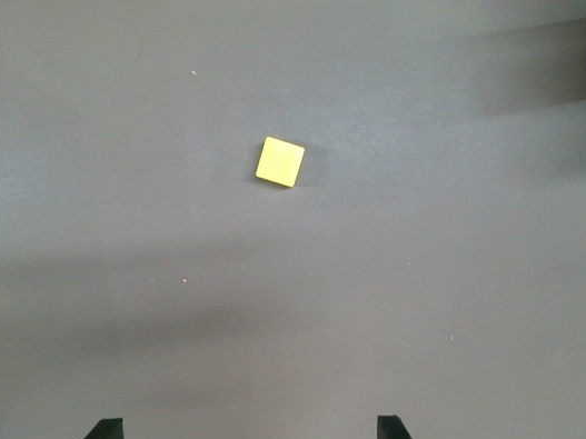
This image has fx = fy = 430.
| the yellow block relative offset (hand frame) | Right 0.016 m; up 0.149 m; forward 0.386 m |
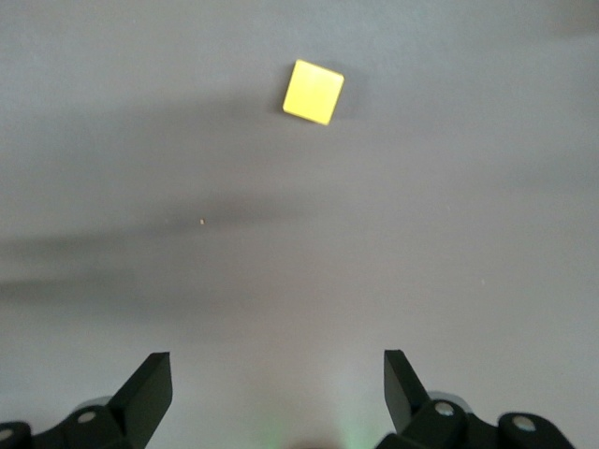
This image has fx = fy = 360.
| the yellow block relative offset (hand frame) | Right 0.026 m; up 0.174 m; forward 0.213 m |
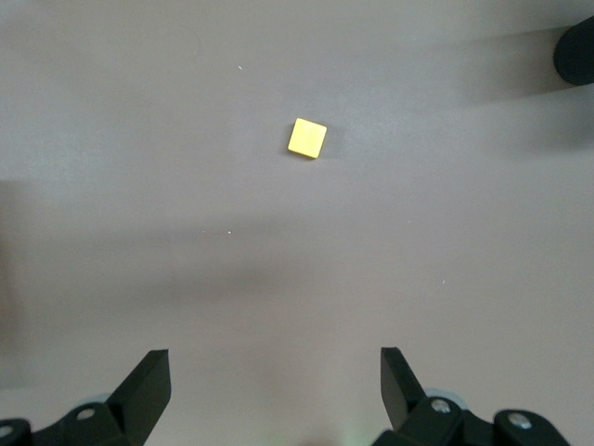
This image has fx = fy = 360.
| the yellow block relative offset (hand frame) | Right 0.029 m; up 0.152 m; forward 0.416 m |
